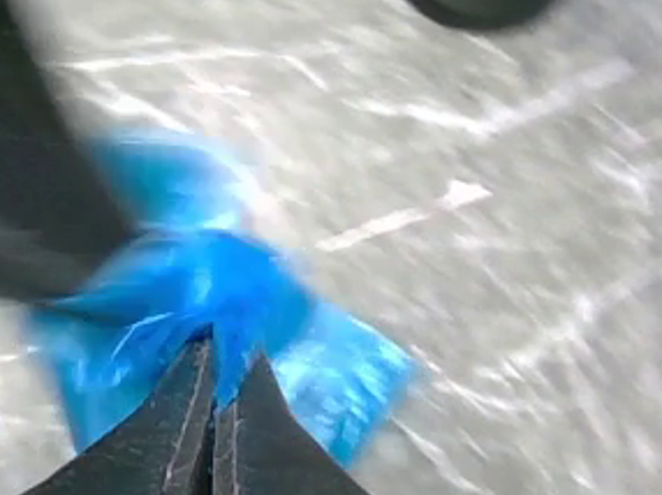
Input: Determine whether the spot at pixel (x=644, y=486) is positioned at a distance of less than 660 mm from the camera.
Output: Yes
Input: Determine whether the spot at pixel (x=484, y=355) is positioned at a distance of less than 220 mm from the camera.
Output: No
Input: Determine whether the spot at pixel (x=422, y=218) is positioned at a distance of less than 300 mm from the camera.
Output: No
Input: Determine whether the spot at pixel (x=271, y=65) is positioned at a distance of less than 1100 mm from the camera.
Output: Yes
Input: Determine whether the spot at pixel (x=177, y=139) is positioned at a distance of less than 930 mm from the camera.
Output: Yes
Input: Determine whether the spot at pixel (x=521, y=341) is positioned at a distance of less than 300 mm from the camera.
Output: No
